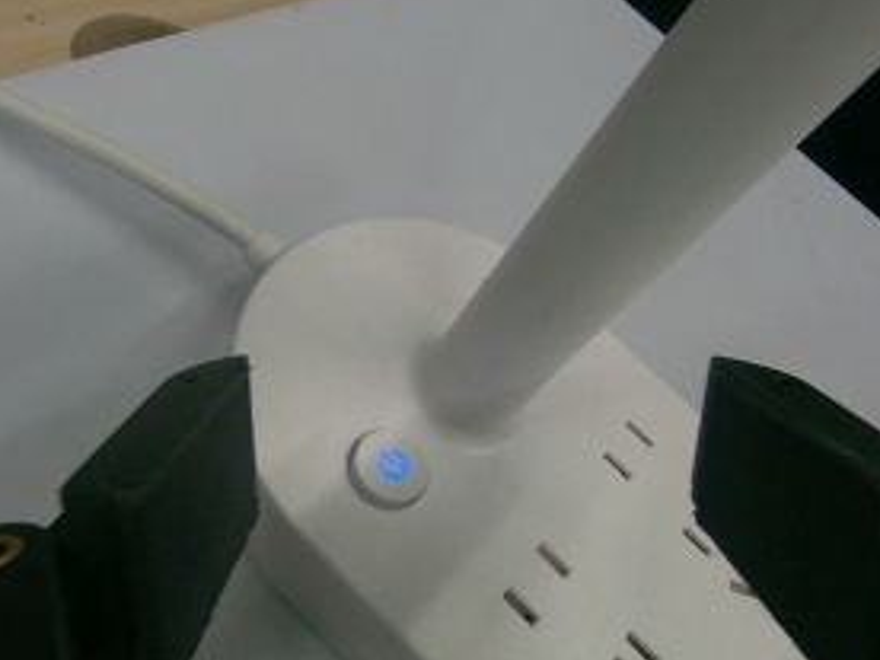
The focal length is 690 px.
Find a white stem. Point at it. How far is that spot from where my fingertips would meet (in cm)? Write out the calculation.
Where the fingertips would meet: pixel (473, 403), depth: about 11.4 cm
White stem: pixel (680, 167), depth: about 9.0 cm
Ahead = object depth - fingertip depth = 9.0 - 11.4 = -2.4 cm
Right of the fingertips: about 2.5 cm
Down from the fingertips: about -3.2 cm
Straight-line distance = sqrt(ahead^2 + right^2 + down^2) = sqrt((-2.4)^2 + 2.5^2 + (-3.2)^2) = 4.7 cm
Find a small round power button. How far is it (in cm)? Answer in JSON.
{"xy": [387, 467], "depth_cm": 13.4}
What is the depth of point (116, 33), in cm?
24.7
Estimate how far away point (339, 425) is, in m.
0.137
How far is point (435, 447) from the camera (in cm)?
14.2
